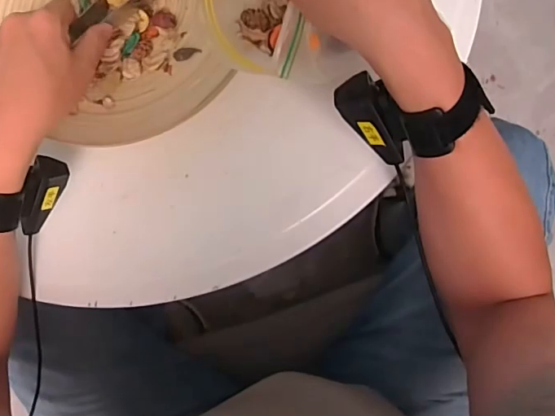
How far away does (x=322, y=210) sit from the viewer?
431 millimetres

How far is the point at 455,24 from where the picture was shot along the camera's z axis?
1.414ft

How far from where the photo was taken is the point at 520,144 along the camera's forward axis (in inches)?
17.22

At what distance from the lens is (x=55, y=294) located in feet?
1.478

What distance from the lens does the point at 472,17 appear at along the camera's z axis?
0.432 metres

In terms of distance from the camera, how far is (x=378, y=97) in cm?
32.6

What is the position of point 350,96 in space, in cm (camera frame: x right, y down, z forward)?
(5.1, -7.2, 33.1)

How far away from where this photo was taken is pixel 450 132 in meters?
0.297

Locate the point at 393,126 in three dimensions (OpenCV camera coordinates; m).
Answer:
(0.081, -0.052, 0.336)

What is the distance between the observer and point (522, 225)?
32.7 centimetres

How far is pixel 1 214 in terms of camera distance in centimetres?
34.6
